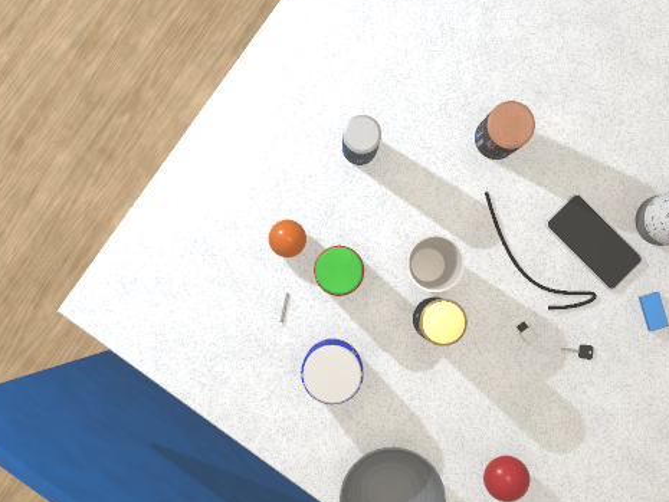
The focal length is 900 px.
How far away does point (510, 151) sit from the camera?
50.31 inches

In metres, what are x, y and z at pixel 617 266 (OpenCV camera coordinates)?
(0.425, 0.024, 1.351)

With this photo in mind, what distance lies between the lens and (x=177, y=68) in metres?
2.130

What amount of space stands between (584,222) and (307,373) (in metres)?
0.477

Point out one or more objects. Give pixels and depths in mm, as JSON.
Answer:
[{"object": "jar", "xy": [333, 371], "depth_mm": 1257}, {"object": "cup", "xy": [435, 263], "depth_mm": 1356}, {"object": "block", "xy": [653, 311], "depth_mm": 1342}]

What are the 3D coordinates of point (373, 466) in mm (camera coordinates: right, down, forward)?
(59, 326, 1341)

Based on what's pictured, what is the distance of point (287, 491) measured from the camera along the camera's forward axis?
6.306 ft

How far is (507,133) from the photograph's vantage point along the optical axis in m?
1.244

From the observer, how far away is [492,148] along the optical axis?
1.287m

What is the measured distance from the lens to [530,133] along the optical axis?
4.081 feet

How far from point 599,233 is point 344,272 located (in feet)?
1.304

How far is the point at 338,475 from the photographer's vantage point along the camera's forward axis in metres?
1.350

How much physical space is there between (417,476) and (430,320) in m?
0.267

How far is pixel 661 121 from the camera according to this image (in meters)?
1.367
